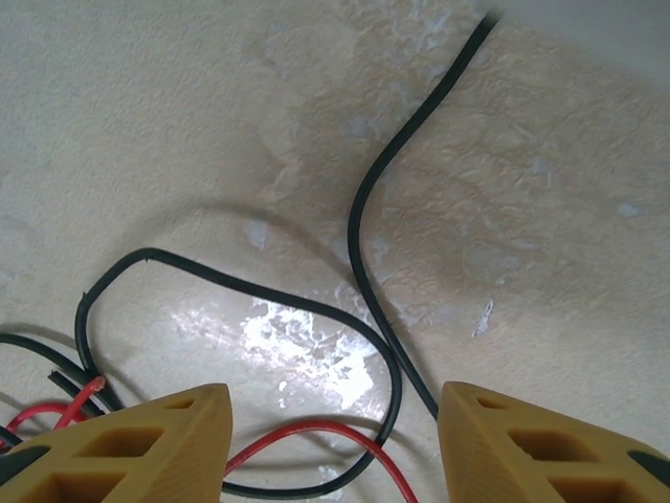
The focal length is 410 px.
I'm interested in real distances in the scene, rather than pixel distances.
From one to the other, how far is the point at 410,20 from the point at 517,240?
64mm

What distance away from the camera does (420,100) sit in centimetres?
10.6

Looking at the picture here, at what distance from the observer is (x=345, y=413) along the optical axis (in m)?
0.133

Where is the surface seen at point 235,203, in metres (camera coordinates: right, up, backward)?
(-0.028, 0.013, -0.118)

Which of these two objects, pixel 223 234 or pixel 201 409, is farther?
pixel 223 234

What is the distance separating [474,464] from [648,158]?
0.089 m

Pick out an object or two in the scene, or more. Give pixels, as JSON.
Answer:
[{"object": "black strand", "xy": [355, 241]}]

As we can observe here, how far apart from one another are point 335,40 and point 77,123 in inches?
2.99

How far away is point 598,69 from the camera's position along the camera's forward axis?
100mm

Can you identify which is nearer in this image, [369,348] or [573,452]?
[573,452]

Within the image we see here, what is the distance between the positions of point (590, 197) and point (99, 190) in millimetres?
138

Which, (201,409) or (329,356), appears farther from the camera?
(329,356)

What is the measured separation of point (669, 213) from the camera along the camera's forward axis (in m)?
0.107

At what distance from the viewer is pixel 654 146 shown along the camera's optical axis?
10.3 centimetres

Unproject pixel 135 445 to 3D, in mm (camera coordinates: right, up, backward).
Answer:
(-36, -36, -74)

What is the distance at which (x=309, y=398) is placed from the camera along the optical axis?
133mm

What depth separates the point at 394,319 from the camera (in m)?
0.123

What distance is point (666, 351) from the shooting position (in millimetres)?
117
